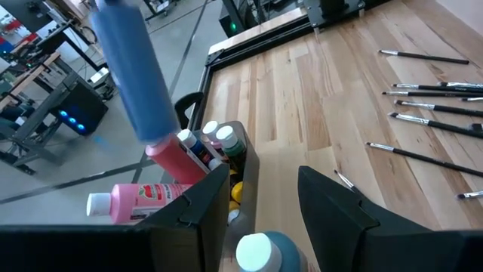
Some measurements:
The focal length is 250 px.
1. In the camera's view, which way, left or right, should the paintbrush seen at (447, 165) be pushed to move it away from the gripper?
right
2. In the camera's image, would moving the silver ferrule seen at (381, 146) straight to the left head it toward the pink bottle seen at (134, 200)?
yes
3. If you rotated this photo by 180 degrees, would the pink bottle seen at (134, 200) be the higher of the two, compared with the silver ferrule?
yes
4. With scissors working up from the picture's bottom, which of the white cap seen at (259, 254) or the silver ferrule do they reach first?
the white cap
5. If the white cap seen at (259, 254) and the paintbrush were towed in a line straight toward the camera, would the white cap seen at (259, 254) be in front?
yes
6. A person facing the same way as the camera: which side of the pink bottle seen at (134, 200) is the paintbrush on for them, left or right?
right
